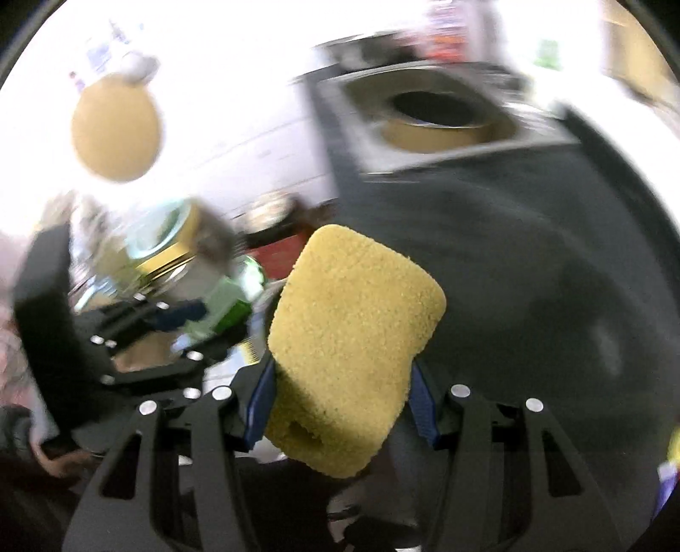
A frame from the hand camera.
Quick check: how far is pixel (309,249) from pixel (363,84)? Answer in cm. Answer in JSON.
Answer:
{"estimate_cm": 66.1}
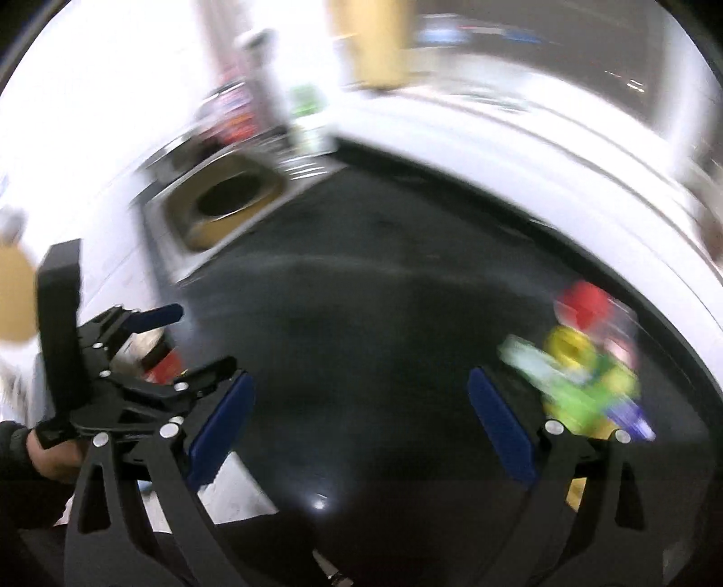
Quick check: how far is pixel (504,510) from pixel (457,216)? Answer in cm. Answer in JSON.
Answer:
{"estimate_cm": 43.2}
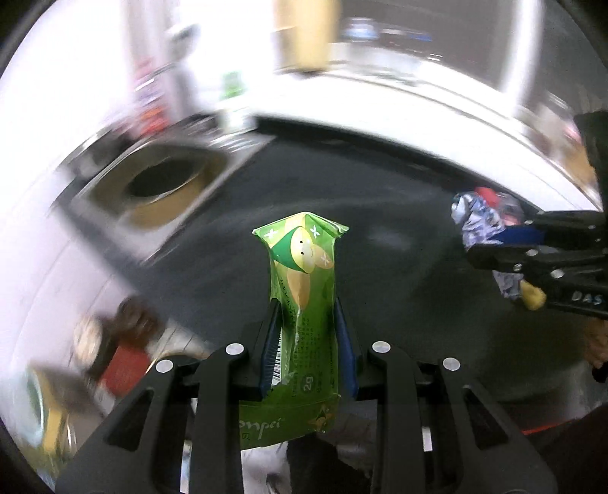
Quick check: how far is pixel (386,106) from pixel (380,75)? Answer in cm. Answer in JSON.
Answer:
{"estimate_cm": 8.2}
